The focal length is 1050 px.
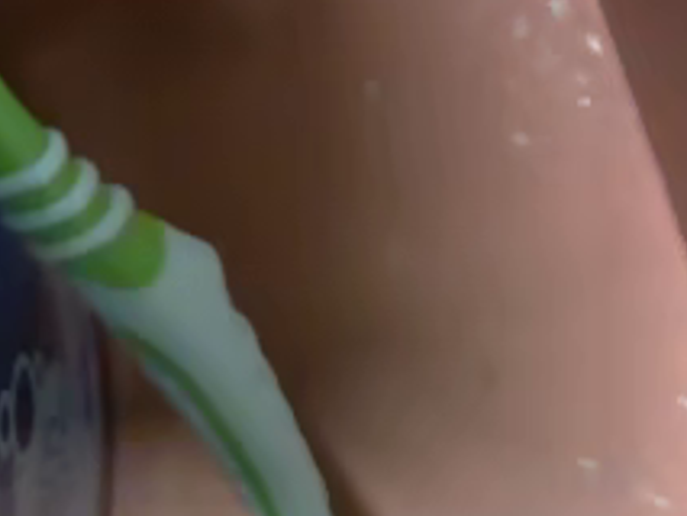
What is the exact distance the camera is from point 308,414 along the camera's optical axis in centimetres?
15.8

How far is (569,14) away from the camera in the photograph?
0.171 metres

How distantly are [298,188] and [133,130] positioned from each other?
0.027 m

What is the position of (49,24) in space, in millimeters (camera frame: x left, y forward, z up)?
(45, 162, 36)

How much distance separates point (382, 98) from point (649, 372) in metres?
0.060

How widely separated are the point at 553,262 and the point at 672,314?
21 mm

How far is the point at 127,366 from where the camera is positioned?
156 mm

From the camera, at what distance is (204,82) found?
163 millimetres

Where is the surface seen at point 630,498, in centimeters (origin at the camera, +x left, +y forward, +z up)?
(-4.4, 16.2, -3.7)

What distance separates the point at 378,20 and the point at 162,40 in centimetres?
3.4

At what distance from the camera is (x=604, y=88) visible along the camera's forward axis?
0.170 metres

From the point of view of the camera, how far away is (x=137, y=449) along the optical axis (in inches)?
6.08

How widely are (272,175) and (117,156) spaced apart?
2.4 centimetres

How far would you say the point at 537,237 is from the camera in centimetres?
16.6

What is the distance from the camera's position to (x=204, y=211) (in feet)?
0.527

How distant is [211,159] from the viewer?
16.2 centimetres

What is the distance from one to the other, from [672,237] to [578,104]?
0.026 m

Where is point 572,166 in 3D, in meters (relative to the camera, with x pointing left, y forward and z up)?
(-0.036, 0.168, 0.014)
